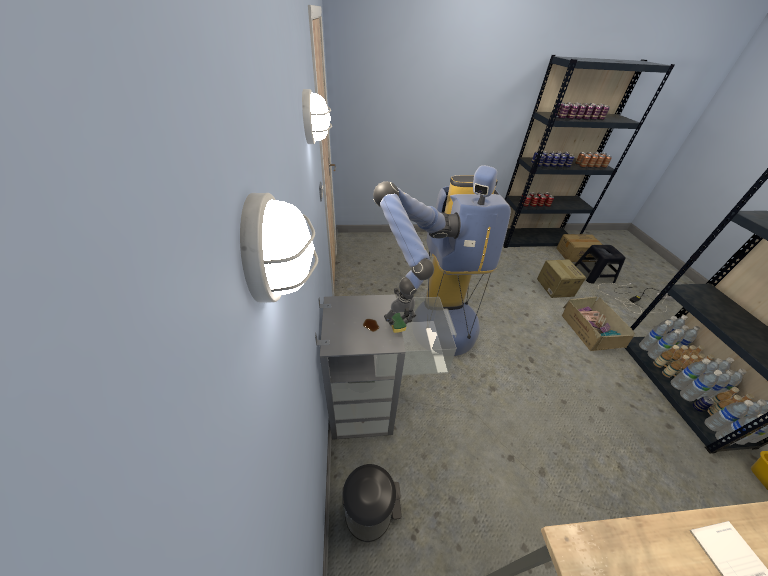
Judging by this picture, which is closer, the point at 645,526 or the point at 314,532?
the point at 645,526

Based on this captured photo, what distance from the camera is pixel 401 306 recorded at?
1.349 metres

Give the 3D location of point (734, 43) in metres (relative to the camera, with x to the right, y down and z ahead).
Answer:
(3.254, -2.270, 2.885)

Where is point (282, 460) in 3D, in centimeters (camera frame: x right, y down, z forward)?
(-23.4, 39.8, 71.6)

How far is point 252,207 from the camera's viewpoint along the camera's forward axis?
19.53 inches

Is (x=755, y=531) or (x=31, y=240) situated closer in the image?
(x=31, y=240)

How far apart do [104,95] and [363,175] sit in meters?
3.339

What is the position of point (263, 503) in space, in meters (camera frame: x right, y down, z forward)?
(-0.218, 0.390, 0.563)

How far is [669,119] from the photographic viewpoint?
129.52 inches

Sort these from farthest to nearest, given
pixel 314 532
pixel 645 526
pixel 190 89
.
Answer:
pixel 314 532
pixel 645 526
pixel 190 89

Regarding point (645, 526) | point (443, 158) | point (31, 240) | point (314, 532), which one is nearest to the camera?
point (31, 240)

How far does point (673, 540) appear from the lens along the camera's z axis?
0.970 meters

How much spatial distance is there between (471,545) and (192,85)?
2.112 m

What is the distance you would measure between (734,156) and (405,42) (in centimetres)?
334.3

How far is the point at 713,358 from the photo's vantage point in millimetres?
2251

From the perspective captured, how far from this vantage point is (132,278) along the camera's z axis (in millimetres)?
243

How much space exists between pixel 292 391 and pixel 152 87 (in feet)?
2.432

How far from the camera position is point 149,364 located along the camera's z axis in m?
0.260

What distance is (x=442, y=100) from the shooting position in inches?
116.86

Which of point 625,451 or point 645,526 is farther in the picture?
point 625,451

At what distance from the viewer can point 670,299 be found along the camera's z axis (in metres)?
3.155

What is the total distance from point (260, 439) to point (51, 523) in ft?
1.341

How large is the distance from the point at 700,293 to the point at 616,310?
32.09 inches
